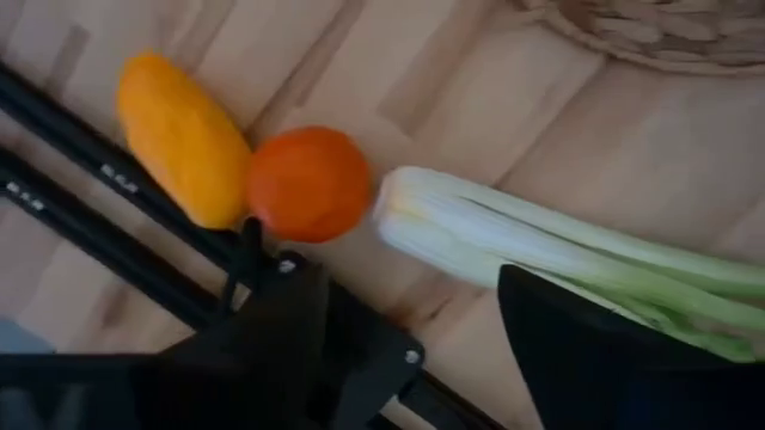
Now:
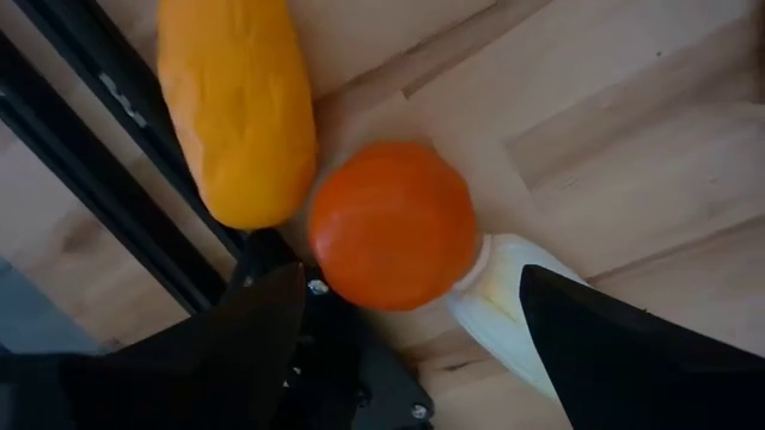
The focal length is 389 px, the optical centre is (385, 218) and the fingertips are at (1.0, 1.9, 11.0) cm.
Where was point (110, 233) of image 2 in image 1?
[138, 291]
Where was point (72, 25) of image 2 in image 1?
[80, 142]
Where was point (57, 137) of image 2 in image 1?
[84, 223]
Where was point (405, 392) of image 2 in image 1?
[397, 343]
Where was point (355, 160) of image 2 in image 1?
[266, 144]
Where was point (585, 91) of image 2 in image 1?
[409, 55]
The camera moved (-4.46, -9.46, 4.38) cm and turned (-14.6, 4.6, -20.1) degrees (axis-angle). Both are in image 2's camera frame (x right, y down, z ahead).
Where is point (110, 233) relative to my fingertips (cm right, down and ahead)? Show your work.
In image 1: (138, 291)
Lens distortion: small
Without the rotation = (138, 291) rotated by (14.6, -4.6, 20.1) degrees = (95, 93)
Shift in y = 93 - 233 = -140 px
Pixels from centre = 93 - 218 = -125 px
Depth = (focal length * move down - pixels from centre * move ahead) / shift = (389 * (-9.46) - (-125) * 4.38) / (-140) = (-3679.94 - (-547.5)) / (-140) = -3132.44 / (-140) = 22.4 cm
Right of the camera: about -16.0 cm
Down from the camera: about 0.9 cm
Offset = (right, down, depth) - fingertips = (-16.0, 0.9, 22.4) - (1.0, 1.9, 11.0) = (-17.0, -1.0, 11.4) cm
Between the fingers? no
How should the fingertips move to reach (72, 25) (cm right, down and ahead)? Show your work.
In image 1: (80, 142)
Lens distortion: small
Without the rotation = (80, 142) rotated by (14.6, -4.6, 20.1) degrees = (55, -111)
Shift in y = -111 - 25 = -136 px
Pixels from centre = -111 - 218 = -329 px
Depth = (focal length * move down - pixels from centre * move ahead) / shift = (389 * (-9.46) - (-329) * 4.38) / (-136) = (-3679.94 - (-1441.02)) / (-136) = -2238.92 / (-136) = 16.5 cm
Right of the camera: about -13.5 cm
Down from the camera: about -8.3 cm
Offset = (right, down, depth) - fingertips = (-13.5, -8.3, 16.5) - (1.0, 1.9, 11.0) = (-14.5, -10.2, 5.5) cm
Between the fingers? no
